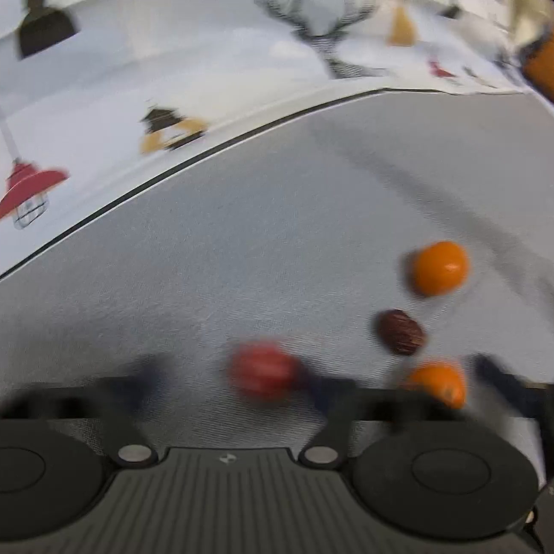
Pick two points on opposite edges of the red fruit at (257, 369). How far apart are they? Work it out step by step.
True size ≈ 3.5 cm
Endpoints: (230, 365), (296, 376)
Apparent size = √((296 − 230)² + (376 − 365)²) = 67 px
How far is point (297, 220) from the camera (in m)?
0.20
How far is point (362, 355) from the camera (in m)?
0.16
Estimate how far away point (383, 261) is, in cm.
18.9
